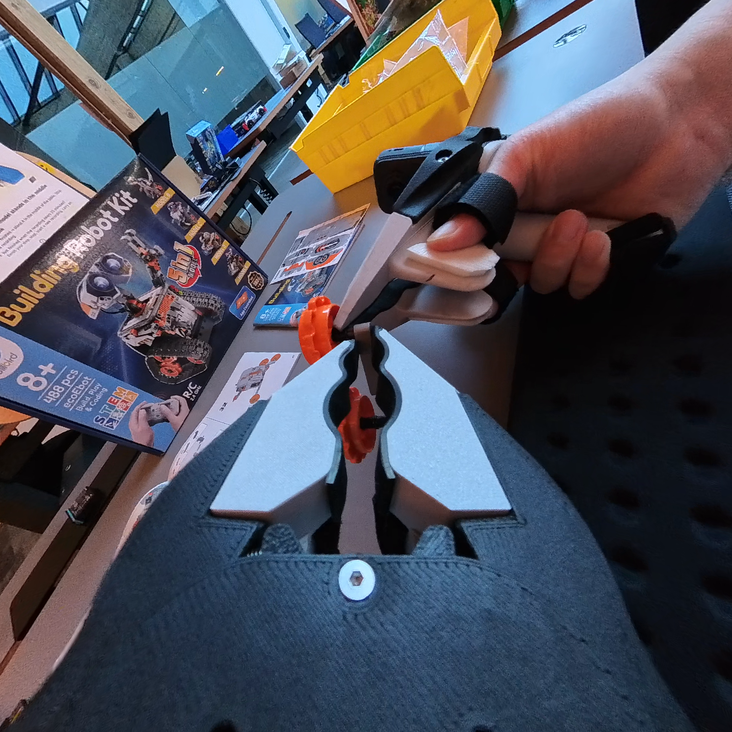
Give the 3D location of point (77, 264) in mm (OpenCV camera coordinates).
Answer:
(-320, -113, 340)

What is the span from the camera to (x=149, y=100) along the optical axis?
3.736 metres

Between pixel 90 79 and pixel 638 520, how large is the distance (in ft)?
12.046

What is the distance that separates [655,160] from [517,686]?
0.194m

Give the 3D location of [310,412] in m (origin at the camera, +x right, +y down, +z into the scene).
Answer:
(-0.016, 0.014, 0.090)

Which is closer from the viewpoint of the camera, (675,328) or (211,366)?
(675,328)

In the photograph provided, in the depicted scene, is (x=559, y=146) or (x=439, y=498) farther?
(x=559, y=146)

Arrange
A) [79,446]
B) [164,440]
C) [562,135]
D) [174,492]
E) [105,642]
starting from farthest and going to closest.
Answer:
1. [79,446]
2. [164,440]
3. [562,135]
4. [174,492]
5. [105,642]

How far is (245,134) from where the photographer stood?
230.5 cm

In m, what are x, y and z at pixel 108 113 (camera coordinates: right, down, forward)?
(-1.973, -1.929, 2.349)

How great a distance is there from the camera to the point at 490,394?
0.660 feet

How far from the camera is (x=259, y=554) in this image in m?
0.059

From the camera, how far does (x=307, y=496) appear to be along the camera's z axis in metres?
0.068

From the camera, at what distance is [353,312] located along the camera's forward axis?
0.148 metres

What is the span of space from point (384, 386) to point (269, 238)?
66.9 cm

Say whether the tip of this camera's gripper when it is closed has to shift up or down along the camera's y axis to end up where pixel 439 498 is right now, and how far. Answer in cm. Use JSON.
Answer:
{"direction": "down", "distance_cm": 4.3}

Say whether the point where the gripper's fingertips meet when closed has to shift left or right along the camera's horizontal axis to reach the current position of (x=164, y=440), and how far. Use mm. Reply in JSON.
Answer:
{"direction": "left", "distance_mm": 266}

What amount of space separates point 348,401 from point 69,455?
6.711ft

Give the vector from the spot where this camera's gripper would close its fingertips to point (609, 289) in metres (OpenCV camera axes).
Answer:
(0.138, -0.029, 0.021)

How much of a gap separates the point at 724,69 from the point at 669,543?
18.7 cm

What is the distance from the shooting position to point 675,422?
0.128m

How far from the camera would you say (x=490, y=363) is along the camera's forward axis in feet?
0.700

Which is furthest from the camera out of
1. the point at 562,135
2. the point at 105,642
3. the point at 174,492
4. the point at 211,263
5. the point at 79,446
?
the point at 79,446

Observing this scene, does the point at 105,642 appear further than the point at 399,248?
No

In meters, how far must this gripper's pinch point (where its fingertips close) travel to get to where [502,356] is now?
0.112

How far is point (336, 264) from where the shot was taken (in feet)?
1.375

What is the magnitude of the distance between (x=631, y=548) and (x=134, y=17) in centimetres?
625.2
